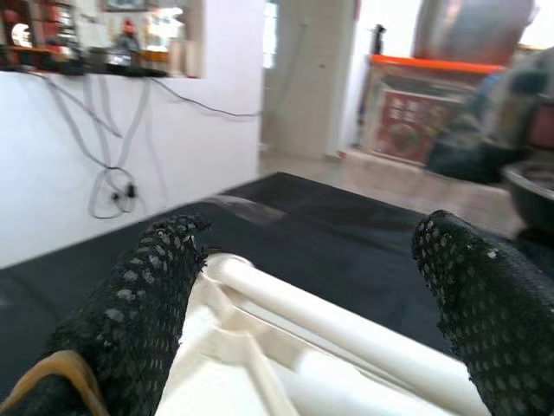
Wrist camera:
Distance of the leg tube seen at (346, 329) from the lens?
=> The leg tube seen at (346, 329) has a depth from the camera of 260 mm.
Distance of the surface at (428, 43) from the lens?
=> The surface at (428, 43) has a depth from the camera of 963 mm.
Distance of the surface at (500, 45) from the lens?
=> The surface at (500, 45) has a depth from the camera of 889 mm.
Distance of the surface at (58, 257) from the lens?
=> The surface at (58, 257) has a depth from the camera of 405 mm.
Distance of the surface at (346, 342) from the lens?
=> The surface at (346, 342) has a depth from the camera of 252 mm.
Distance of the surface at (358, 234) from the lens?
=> The surface at (358, 234) has a depth from the camera of 529 mm.
